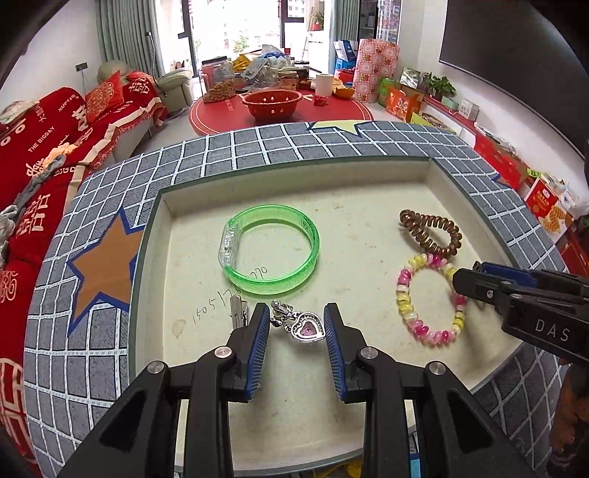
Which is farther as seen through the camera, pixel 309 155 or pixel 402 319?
pixel 309 155

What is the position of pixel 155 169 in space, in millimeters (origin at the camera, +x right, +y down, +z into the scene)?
(-200, -116, 261)

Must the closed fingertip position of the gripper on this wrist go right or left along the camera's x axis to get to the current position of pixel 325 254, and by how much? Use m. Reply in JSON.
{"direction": "right", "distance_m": 0.021}

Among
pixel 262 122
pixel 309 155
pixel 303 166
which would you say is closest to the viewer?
pixel 303 166

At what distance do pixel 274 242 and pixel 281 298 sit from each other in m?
0.047

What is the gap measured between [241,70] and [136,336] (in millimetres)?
1376

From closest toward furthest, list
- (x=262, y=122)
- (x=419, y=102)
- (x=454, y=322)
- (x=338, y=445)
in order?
1. (x=338, y=445)
2. (x=454, y=322)
3. (x=262, y=122)
4. (x=419, y=102)

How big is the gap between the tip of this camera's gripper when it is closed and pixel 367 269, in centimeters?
6.3

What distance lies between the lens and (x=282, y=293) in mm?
149

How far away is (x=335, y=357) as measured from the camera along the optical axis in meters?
0.083

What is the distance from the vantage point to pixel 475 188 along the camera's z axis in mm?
240

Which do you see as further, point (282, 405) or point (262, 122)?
point (262, 122)

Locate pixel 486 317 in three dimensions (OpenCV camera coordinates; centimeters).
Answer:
(15.7, 5.4, 13.4)

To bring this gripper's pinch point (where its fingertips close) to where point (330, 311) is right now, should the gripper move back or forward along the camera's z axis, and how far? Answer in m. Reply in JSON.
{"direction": "back", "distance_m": 0.020}

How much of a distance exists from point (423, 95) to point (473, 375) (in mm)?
2311

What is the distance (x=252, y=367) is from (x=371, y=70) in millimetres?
2583

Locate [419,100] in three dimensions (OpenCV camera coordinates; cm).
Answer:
(112.3, -138.3, 151.7)

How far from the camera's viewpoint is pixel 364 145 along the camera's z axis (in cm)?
28.1

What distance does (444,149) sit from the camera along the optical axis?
0.982 feet

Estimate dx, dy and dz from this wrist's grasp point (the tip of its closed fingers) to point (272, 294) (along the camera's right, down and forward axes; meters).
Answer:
(-0.016, -0.006, 0.018)

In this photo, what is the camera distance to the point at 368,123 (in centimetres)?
32.9

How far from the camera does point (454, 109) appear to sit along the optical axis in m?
1.351

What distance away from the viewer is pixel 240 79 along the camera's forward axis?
832 mm

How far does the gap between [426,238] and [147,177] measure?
0.334m

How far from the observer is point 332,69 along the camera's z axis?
2348mm

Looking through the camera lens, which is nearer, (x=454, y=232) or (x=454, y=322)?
(x=454, y=322)

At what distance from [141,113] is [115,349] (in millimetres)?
1771
